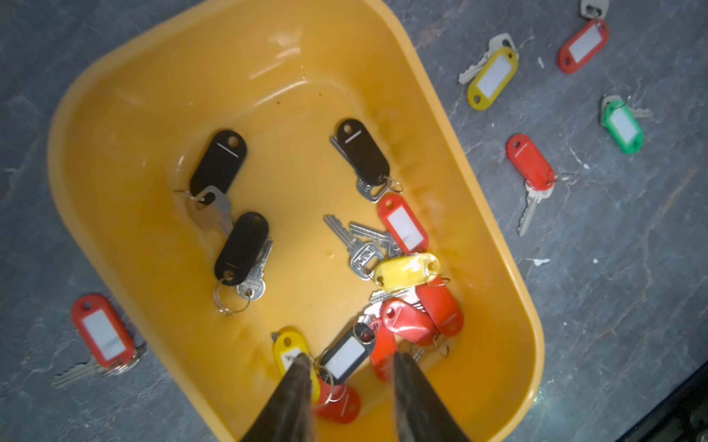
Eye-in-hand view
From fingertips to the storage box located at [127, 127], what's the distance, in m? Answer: Approximately 0.147 metres.
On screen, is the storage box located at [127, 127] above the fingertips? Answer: Yes.
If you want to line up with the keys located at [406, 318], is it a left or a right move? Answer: Easy: right.
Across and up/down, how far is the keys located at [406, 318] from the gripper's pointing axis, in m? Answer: Aligning the claw with the keys located at [406, 318] in the end effector's frame takes 0.041 metres to the right and 0.055 metres down.
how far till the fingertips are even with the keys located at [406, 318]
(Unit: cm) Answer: 7.3 centimetres.
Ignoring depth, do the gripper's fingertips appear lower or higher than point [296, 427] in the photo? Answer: The gripper's fingertips are higher in the photo.
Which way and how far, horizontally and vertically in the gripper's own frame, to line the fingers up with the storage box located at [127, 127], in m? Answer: Go 0.109 metres to the left and 0.073 metres up.
